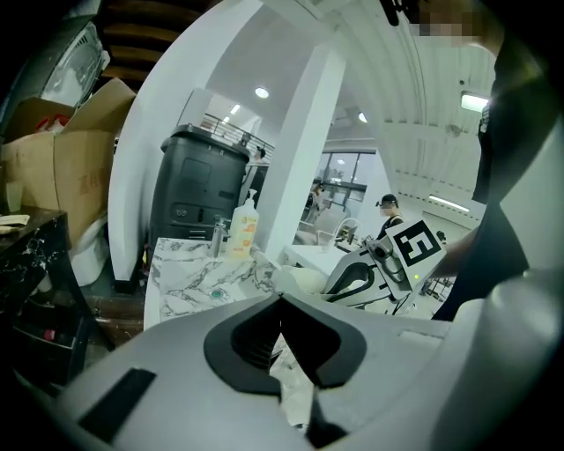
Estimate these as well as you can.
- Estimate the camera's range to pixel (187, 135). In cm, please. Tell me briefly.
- From where the picture was taken, pixel (187, 135) is about 54.6 cm away.
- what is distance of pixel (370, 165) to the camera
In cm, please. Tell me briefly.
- From where the picture was taken, pixel (370, 165) is about 507.3 cm away.
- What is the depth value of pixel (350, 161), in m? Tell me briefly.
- Pixel (350, 161) lies at roughly 5.744 m from the camera.
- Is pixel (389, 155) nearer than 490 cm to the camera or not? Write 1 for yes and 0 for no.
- 1
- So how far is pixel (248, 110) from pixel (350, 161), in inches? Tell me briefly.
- The direct distance between pixel (248, 110) and pixel (350, 161) works out to 203.5 in.
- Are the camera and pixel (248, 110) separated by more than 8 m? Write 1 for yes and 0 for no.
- 0
